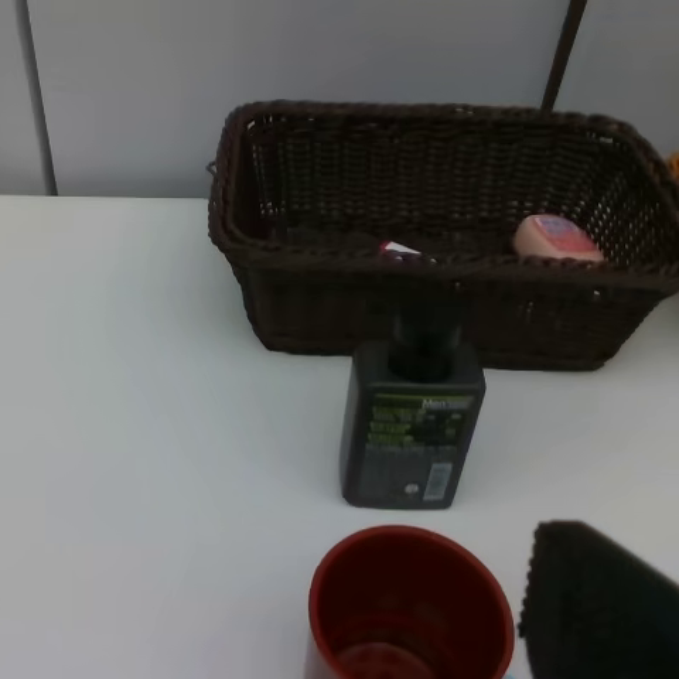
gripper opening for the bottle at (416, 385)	6.6 cm.
